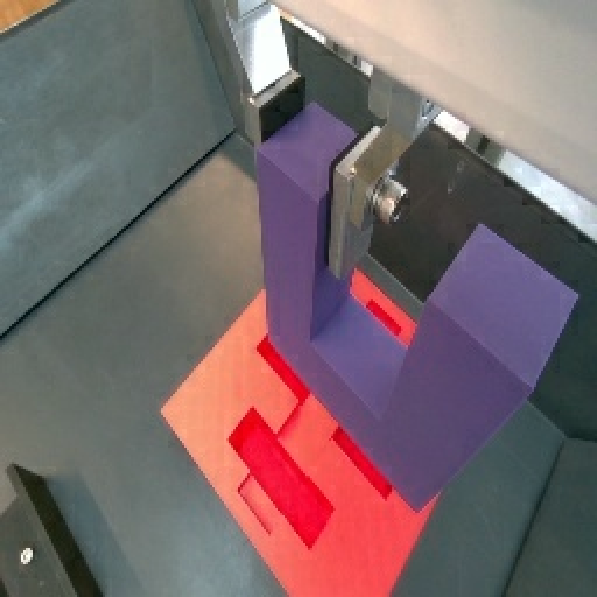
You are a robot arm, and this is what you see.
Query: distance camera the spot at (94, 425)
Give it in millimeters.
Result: 397 mm
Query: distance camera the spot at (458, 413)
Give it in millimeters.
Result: 118 mm
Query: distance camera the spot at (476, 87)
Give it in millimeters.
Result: 64 mm
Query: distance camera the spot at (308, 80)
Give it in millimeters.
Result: 455 mm
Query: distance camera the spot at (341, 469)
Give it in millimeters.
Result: 330 mm
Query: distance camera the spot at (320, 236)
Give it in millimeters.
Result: 134 mm
